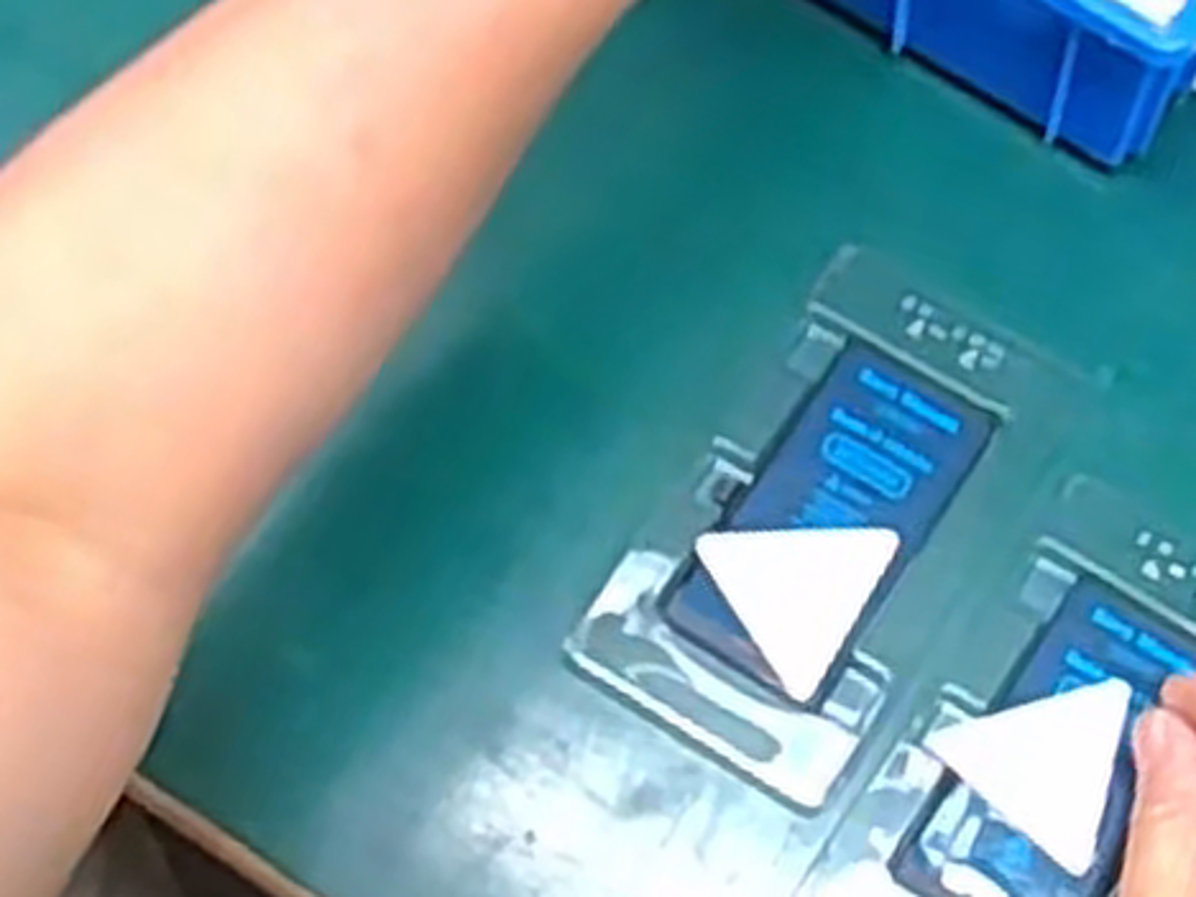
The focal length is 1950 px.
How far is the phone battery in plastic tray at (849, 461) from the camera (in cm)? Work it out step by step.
Opposite edges: (982, 320), (683, 742)
Real size ≈ 12.5 cm
Size in the image = √((982 − 683)² + (742 − 320)²) = 517 px
Distance from the camera = focal length × real size / size in the image = 1950 × 12.5 / 517 = 47.1 cm
